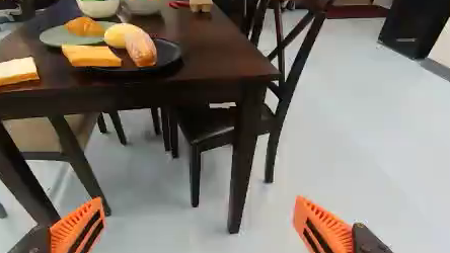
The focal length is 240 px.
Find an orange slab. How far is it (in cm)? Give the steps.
Location: (91, 56)
Edges: (64, 55), (117, 57)
Size in pixels = √((117 - 64)² + (57 - 55)²) = 53 px
True size ≈ 11.8 cm
Distance = focal length × true size / size in pixels = 240 × 11.8 / 53 = 53.4 cm
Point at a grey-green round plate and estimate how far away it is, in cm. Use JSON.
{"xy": [59, 36], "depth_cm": 74.7}
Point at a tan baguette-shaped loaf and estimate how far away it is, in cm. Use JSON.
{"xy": [139, 47], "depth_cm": 55.7}
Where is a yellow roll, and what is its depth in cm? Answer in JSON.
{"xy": [119, 34], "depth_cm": 64.2}
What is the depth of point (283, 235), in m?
1.045
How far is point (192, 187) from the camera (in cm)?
107.0
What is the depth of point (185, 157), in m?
1.407
